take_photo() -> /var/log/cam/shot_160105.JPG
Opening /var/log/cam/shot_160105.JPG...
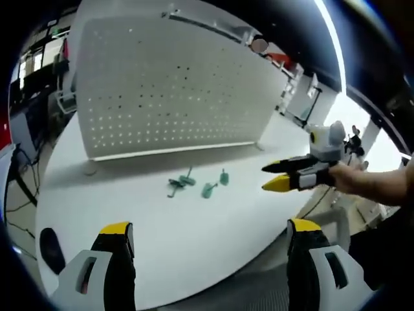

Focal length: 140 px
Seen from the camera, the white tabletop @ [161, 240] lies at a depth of 22.1 cm.
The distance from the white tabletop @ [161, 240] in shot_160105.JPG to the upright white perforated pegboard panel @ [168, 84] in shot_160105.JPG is 33.8 cm.
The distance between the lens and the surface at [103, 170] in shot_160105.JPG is 28.6 cm.
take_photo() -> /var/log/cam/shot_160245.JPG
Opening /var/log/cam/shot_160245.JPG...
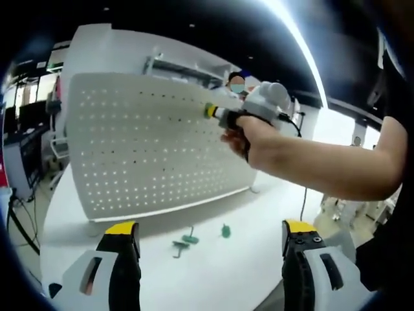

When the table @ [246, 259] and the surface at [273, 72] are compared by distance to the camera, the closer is the table @ [246, 259].
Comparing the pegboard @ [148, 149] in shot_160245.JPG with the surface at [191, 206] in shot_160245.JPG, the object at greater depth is the surface at [191, 206] in shot_160245.JPG.
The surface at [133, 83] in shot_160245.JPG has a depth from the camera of 21.6 cm.
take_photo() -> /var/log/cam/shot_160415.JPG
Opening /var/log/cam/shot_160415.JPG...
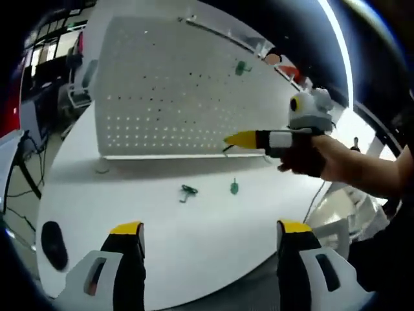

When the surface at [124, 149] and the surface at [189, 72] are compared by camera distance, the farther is the surface at [124, 149].
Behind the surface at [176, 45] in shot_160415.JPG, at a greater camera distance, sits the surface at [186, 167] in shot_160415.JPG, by 19.9 cm.
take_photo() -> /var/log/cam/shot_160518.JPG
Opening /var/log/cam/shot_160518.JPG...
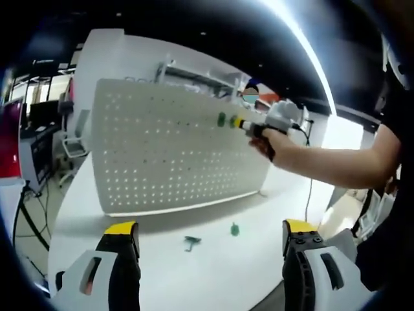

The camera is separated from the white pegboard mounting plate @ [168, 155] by 34.9 cm.
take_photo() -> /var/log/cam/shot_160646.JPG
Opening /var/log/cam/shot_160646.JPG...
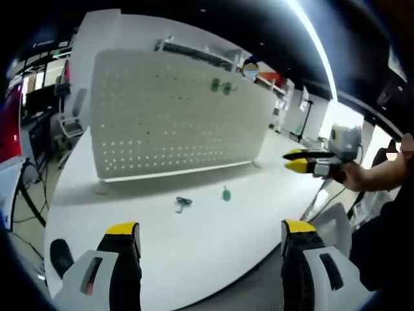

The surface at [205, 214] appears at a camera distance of 34.8 cm.
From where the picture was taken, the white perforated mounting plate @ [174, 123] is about 37.7 cm away.
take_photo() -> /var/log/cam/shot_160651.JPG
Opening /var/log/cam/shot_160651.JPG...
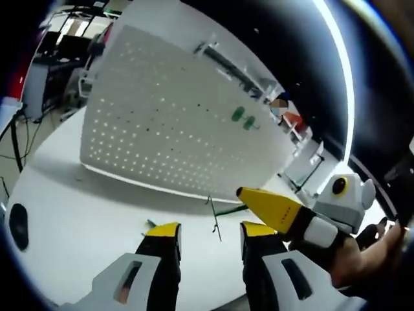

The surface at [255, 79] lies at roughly 275.9 cm from the camera.
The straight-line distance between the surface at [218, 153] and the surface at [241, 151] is 7.6 cm.
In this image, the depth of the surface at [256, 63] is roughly 250.1 cm.
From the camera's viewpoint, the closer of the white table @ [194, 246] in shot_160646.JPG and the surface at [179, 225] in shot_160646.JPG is the white table @ [194, 246] in shot_160646.JPG.
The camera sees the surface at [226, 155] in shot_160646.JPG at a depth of 56.9 cm.
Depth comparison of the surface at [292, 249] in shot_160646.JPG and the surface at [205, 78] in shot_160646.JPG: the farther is the surface at [205, 78] in shot_160646.JPG.
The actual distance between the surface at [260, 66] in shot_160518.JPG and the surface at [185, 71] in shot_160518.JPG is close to 208.5 cm.
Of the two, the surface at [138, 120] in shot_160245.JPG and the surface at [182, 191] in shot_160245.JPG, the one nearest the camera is the surface at [138, 120] in shot_160245.JPG.
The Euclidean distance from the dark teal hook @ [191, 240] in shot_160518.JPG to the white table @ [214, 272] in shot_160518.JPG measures 11.1 cm.
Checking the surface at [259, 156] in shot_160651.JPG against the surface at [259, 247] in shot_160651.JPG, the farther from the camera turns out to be the surface at [259, 156] in shot_160651.JPG.
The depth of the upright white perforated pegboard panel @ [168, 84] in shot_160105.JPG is 28.3 cm.
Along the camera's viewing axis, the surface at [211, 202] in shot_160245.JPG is 50.1 cm out.
